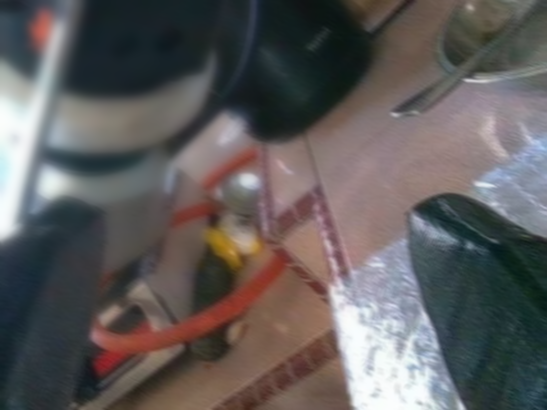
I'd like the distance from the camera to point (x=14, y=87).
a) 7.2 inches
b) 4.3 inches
b)
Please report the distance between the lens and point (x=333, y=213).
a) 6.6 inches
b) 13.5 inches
b)
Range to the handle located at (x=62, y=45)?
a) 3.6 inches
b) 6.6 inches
a)
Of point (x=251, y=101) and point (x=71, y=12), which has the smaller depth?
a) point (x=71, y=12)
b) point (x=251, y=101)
a)
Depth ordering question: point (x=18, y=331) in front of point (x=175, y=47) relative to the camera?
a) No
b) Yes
b)
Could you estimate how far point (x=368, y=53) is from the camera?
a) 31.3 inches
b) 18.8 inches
b)
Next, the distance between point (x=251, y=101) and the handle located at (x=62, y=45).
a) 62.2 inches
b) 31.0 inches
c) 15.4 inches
c)
